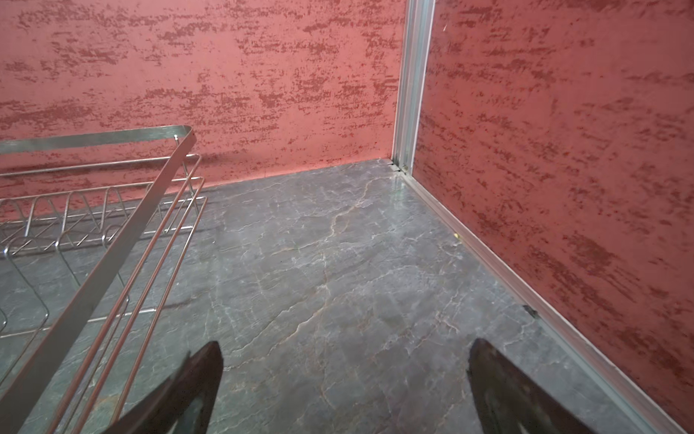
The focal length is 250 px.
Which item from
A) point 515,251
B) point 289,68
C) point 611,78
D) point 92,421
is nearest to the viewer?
point 92,421

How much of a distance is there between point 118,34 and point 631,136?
21.54 inches

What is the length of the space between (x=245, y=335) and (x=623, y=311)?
0.338 m

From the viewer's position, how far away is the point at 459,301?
0.806ft

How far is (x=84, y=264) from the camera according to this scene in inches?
11.15

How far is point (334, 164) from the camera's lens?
50.6cm

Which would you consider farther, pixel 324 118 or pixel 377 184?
pixel 324 118

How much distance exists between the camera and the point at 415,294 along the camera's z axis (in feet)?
0.828

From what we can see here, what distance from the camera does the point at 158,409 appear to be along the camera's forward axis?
0.066 m

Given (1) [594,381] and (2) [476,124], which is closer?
(1) [594,381]

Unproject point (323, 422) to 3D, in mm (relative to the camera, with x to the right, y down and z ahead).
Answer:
(-16, 132, 174)

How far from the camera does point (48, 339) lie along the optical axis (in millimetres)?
104

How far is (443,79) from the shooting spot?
1.295ft

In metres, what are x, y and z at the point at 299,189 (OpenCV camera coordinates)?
(-0.077, -0.043, 0.405)

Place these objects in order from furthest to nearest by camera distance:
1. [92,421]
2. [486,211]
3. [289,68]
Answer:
[289,68] > [486,211] > [92,421]

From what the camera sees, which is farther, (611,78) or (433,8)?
(433,8)

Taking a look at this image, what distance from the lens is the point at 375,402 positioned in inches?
7.20

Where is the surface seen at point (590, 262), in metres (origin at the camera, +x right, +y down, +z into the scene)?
(0.237, 0.041, 0.252)

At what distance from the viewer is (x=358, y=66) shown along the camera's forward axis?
0.423 metres

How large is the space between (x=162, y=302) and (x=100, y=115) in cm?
30.5

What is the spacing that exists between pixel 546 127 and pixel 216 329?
1.229 feet

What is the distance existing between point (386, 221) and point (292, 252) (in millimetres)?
130

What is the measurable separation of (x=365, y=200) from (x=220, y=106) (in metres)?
0.264
